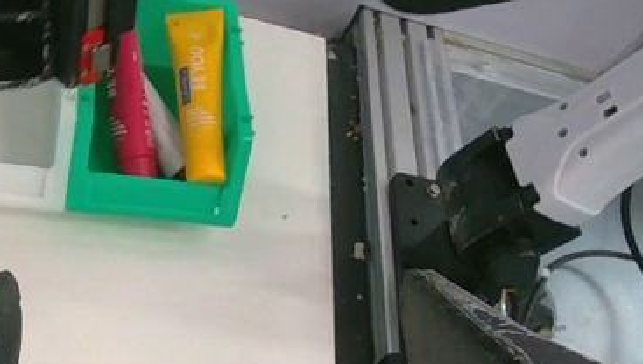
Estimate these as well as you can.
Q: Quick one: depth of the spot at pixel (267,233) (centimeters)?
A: 58.0 cm
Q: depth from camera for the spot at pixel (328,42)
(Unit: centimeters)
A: 76.2 cm
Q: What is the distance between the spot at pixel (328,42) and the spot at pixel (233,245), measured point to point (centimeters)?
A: 28.3 cm
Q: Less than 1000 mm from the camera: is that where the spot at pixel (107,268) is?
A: Yep
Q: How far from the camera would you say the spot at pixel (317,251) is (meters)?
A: 0.589 m
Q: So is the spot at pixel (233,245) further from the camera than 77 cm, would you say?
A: Nope
